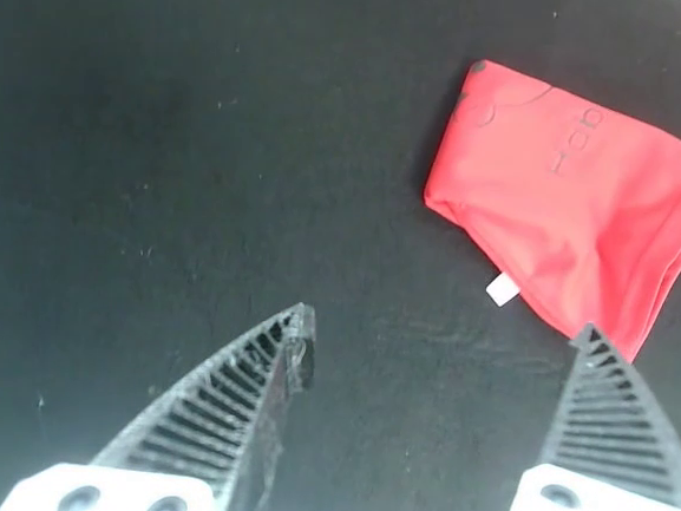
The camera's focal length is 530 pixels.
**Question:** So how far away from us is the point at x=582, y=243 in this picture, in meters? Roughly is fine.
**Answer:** 0.35 meters.

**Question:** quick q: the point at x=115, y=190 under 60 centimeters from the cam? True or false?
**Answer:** true

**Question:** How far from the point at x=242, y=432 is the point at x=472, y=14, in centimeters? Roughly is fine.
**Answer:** Somewhere around 37 centimeters.

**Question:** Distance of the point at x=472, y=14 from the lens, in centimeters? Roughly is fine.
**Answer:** It's about 38 centimeters away.

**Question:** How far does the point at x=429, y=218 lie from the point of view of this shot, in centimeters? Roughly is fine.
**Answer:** The point at x=429, y=218 sits about 35 centimeters away.

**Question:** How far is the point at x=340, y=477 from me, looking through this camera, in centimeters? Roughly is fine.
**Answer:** Depth: 32 centimeters.

